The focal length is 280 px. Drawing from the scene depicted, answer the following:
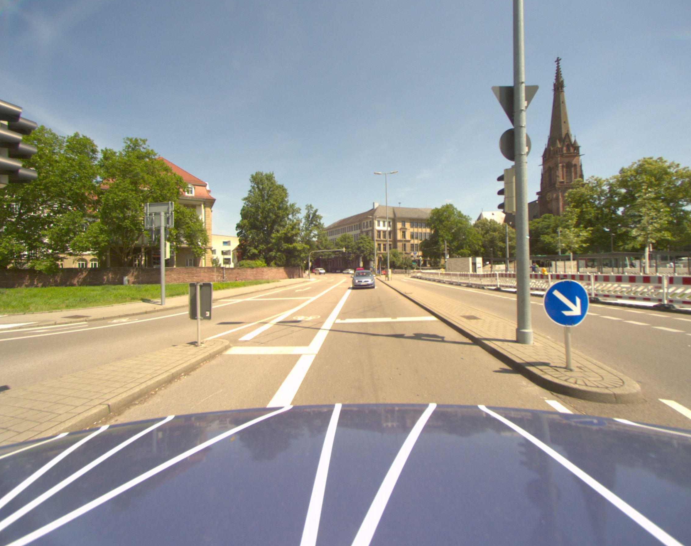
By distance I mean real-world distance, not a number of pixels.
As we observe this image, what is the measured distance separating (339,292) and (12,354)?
50.4 ft

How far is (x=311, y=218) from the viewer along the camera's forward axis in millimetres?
59153

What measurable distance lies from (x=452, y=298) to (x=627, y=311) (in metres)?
5.96

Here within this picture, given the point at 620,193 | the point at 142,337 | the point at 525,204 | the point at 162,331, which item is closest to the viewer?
the point at 525,204

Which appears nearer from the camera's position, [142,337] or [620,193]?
[142,337]

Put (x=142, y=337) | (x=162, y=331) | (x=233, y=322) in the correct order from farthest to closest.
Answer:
(x=233, y=322) → (x=162, y=331) → (x=142, y=337)

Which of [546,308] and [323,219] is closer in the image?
[546,308]

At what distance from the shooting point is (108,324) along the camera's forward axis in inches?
399

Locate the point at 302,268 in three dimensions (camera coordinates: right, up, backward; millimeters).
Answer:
(-9496, 1025, -60612)

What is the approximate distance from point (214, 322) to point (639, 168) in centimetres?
7434

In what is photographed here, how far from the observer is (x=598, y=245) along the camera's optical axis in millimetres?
60130

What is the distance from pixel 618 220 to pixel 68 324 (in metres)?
74.4

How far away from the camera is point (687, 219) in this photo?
158ft

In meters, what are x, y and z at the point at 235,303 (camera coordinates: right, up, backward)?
(-6.36, -1.73, -15.99)

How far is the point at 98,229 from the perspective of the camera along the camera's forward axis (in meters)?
30.2

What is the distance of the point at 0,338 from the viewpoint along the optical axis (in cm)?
796

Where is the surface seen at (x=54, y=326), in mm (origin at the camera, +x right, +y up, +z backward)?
(-10034, -1819, -9425)

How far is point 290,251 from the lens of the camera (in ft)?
179

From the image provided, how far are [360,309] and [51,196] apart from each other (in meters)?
45.9

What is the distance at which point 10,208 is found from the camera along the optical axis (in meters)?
30.4

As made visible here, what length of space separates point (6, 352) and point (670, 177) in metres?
78.8

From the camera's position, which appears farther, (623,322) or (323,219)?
(323,219)

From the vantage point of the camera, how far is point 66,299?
15288 millimetres
